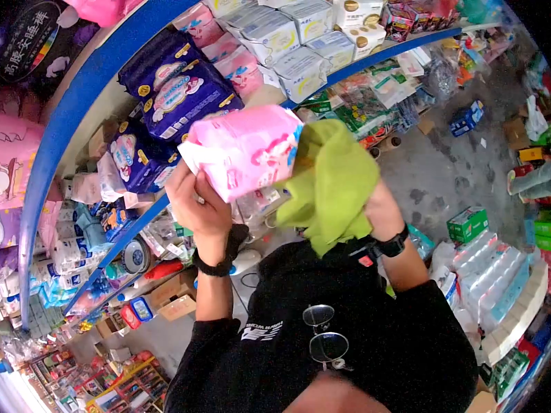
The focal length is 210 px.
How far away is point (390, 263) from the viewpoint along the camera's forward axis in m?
0.309

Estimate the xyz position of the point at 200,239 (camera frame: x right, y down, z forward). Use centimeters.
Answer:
(-10.6, 4.6, 28.4)

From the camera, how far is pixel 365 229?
0.905 feet

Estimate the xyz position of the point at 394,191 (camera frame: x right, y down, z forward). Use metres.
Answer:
(0.770, -0.100, 1.208)

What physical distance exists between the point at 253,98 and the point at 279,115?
0.287 m

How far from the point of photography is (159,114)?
0.335 m

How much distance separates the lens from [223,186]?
0.221 metres

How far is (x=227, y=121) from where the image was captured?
196mm

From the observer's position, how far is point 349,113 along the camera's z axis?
67.5 cm

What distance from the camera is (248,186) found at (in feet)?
0.759

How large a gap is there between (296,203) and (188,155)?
0.148m

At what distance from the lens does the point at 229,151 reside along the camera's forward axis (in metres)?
0.186

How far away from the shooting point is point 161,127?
0.351 m

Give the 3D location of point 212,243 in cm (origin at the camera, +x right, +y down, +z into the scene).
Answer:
(-8.7, 5.1, 28.0)

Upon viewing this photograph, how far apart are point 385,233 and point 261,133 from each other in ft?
0.752

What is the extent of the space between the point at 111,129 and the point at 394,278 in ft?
2.277
